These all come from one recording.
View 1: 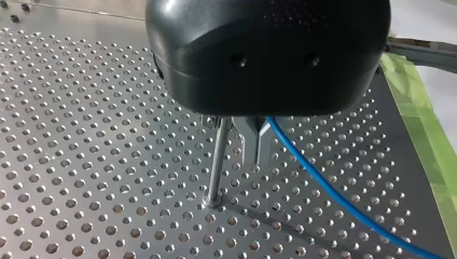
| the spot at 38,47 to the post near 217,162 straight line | 305 mm. |
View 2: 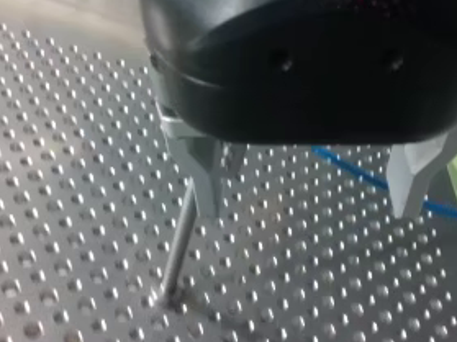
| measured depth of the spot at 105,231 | 315 mm. |
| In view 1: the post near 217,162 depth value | 254 mm. |
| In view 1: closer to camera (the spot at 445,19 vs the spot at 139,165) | The spot at 139,165. |
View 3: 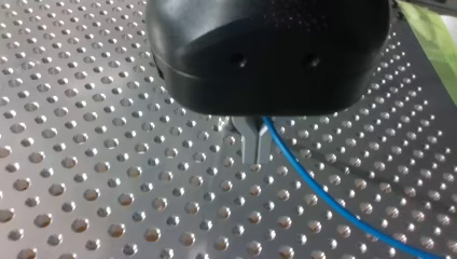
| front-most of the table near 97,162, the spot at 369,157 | The table near 97,162. |
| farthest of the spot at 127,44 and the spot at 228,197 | The spot at 127,44. |
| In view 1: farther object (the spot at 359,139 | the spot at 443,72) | The spot at 443,72. |
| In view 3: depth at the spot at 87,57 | 272 mm. |
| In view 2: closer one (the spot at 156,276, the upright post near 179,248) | The upright post near 179,248. |
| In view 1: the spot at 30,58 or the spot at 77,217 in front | The spot at 77,217. |
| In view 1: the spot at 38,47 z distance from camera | 407 mm. |
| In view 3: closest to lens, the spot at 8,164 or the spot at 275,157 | The spot at 8,164. |
